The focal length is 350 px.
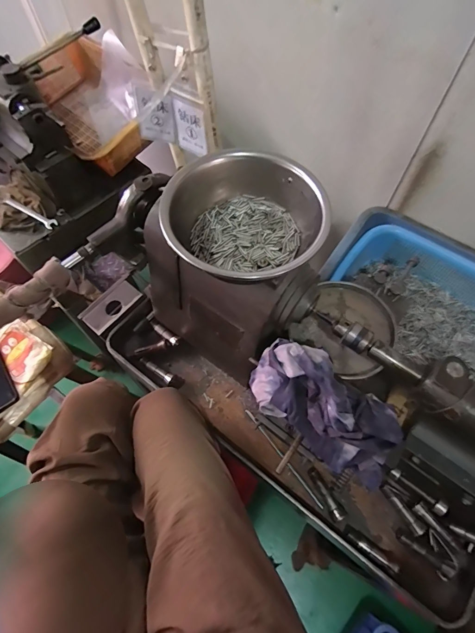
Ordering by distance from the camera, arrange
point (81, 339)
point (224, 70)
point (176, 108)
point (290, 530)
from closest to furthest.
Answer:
point (176, 108) < point (224, 70) < point (290, 530) < point (81, 339)

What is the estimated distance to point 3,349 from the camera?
2.162ft

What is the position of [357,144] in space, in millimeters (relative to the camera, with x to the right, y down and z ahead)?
(257, -368, 743)

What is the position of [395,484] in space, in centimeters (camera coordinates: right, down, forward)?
(25.9, 27.6, 57.0)

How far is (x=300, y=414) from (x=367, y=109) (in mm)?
616

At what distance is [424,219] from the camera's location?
737 millimetres

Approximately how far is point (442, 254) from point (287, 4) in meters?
0.525

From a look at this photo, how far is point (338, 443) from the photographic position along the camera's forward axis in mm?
379

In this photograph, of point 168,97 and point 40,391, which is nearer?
point 168,97

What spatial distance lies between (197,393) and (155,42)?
54.5cm

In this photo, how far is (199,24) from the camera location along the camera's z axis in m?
0.441

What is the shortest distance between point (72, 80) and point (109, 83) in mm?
106

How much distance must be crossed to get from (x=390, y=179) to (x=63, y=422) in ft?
2.506

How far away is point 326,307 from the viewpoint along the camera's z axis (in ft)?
1.700

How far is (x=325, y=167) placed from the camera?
0.834m

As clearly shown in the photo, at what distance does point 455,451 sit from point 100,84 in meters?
1.177

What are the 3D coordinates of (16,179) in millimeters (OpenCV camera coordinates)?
(-518, -322, 814)

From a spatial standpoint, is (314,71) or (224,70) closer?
(314,71)

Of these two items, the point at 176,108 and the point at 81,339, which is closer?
the point at 176,108

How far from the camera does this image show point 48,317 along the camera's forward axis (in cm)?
138.4

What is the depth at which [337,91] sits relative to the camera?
69.0 centimetres

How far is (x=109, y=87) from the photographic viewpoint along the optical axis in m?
0.972

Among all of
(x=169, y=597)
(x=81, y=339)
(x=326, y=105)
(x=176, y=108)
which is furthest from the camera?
(x=81, y=339)
